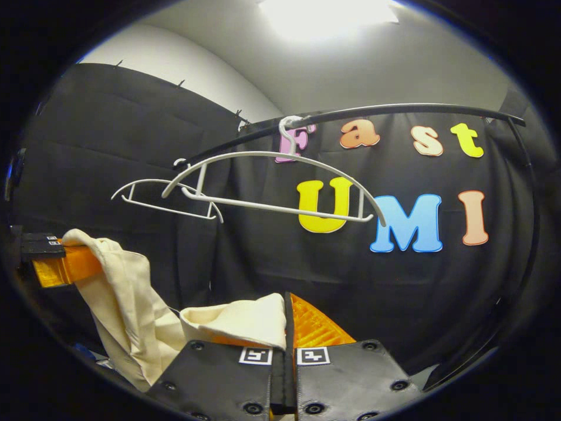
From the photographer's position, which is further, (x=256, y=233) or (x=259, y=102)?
(x=259, y=102)

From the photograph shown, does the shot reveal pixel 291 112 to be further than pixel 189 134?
Yes

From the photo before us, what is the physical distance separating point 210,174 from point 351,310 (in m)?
1.16

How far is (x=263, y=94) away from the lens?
249.4 cm

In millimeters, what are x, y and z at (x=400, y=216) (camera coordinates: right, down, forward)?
(543, 30, 725)

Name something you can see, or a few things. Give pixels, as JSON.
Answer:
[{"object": "cream cotton garment", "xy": [129, 316]}]

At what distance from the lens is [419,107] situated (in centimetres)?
17.8

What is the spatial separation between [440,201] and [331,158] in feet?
2.07

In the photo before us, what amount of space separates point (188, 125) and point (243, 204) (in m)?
1.06

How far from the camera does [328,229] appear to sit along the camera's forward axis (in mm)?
861

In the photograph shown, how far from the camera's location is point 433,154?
0.69 meters

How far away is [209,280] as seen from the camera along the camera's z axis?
1014 millimetres

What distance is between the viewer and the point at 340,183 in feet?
3.01

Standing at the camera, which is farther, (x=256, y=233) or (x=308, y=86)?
(x=308, y=86)

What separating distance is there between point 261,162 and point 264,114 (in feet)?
6.19

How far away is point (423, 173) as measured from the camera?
0.70 metres

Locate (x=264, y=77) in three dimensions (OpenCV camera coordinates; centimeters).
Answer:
(-23.9, -221.7, 210.2)

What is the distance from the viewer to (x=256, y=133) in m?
0.35
